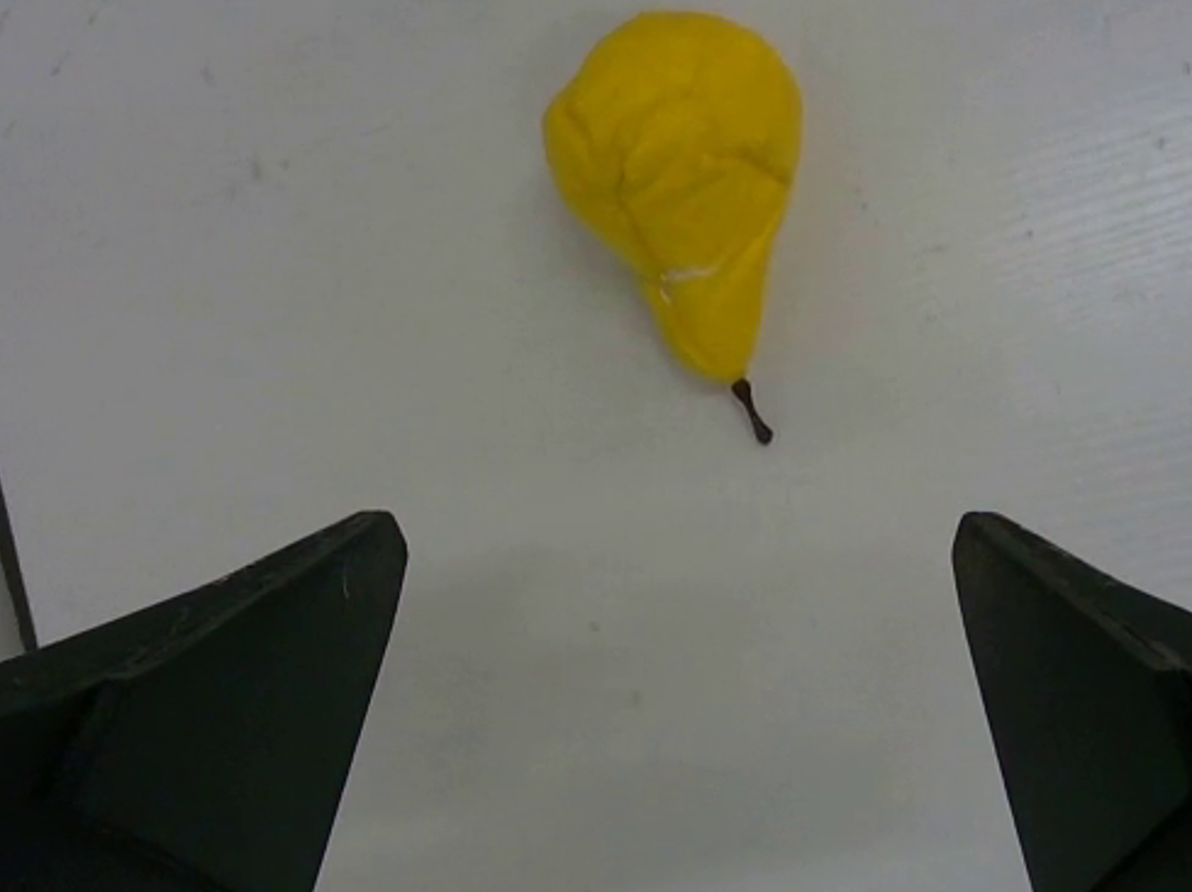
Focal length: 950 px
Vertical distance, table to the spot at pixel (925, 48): 0.000 m
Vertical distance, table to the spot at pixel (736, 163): 0.049 m
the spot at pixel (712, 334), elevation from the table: 0.027 m
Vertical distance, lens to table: 0.270 m
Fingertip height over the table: 0.126 m
